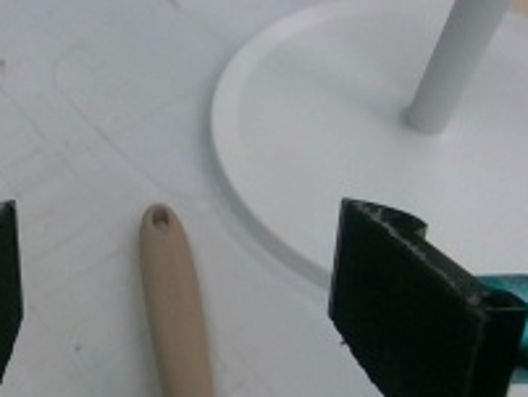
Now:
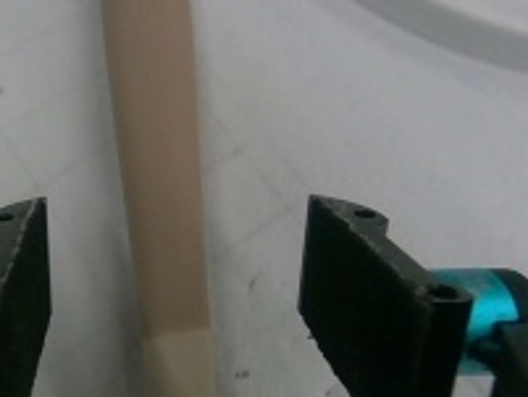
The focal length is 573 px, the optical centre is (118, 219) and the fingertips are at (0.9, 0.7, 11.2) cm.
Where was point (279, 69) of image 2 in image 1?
[261, 326]
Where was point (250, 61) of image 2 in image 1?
[241, 321]
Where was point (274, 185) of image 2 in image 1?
out of view
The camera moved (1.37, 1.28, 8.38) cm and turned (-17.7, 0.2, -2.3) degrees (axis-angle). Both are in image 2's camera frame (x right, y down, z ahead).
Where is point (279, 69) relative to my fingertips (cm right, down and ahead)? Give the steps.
In image 1: (261, 326)
Lens distortion: small
Without the rotation = (261, 326) rotated by (17.7, -0.2, 2.3) degrees = (257, 153)
Parallax in y = 153 - 69 = 84 px
Pixels from centre = 153 - 219 = -66 px
Depth = (focal length × move down - pixels from centre × move ahead) / parallax = (573 × 1.28 - (-66) × 8.38) / 84 = (733.44 - (-553.08)) / 84 = 1286.52 / 84 = 15.3 cm
Right of the camera = (x - centre x) × depth / focal length = (279 - 118) × 15.3 / 573 = 4.3 cm
Down from the camera = (y - centre y) × depth / focal length = (69 - 219) × 15.3 / 573 = -4.0 cm
From the fingertips = (right, down, depth) - fingertips = (4.3, -4.0, 15.3) - (0.9, 0.7, 11.2) = (3.4, -4.7, 4.1) cm
Would closing now pinch that exact spot? no
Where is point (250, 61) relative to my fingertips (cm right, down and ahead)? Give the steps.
In image 1: (241, 321)
Lens distortion: small
Without the rotation = (241, 321) rotated by (17.7, -0.2, 2.3) degrees = (237, 147)
Parallax in y = 147 - 61 = 86 px
Pixels from centre = 147 - 219 = -72 px
Depth = (focal length × move down - pixels from centre × move ahead) / parallax = (573 × 1.28 - (-72) × 8.38) / 86 = (733.44 - (-603.36)) / 86 = 1336.8 / 86 = 15.5 cm
Right of the camera = (x - centre x) × depth / focal length = (250 - 118) × 15.5 / 573 = 3.6 cm
Down from the camera = (y - centre y) × depth / focal length = (61 - 219) × 15.5 / 573 = -4.3 cm
From the fingertips = (right, down, depth) - fingertips = (3.6, -4.3, 15.5) - (0.9, 0.7, 11.2) = (2.7, -5.0, 4.3) cm
Would closing now pinch that exact spot? no
